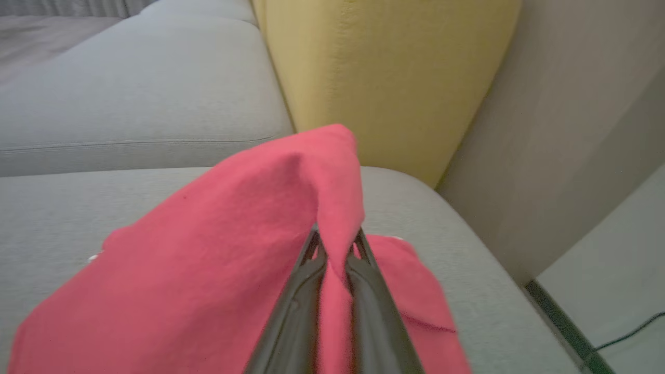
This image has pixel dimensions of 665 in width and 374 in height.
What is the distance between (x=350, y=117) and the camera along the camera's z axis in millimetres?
406

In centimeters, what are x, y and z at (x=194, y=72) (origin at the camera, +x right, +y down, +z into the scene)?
(-32.1, -31.3, 58.5)

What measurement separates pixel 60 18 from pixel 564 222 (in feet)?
14.063

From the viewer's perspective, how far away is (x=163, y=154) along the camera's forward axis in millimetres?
400

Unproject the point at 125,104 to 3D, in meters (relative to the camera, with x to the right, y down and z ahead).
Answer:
(-0.364, -0.183, 0.438)

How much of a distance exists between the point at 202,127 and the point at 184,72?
25.7 cm

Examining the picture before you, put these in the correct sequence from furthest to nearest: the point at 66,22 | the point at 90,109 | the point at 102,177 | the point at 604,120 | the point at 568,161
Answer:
the point at 66,22 > the point at 90,109 > the point at 568,161 > the point at 604,120 > the point at 102,177

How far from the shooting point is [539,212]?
40.7 cm

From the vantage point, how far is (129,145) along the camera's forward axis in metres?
0.386

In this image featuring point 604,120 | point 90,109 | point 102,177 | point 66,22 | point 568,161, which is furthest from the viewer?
point 66,22

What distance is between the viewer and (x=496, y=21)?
0.341 meters

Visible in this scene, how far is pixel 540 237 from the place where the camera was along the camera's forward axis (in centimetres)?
42.7

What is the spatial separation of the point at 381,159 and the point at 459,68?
0.582 feet

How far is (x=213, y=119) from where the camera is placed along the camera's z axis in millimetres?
452

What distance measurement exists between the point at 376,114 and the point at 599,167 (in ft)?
1.024

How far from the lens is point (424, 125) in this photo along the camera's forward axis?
1.408 ft

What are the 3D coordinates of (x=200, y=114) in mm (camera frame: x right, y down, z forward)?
(-238, -168, 455)

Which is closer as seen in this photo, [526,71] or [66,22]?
[526,71]

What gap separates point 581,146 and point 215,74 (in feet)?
2.354

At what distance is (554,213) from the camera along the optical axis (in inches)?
15.37

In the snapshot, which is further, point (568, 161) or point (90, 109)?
point (90, 109)

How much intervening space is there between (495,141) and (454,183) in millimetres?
128
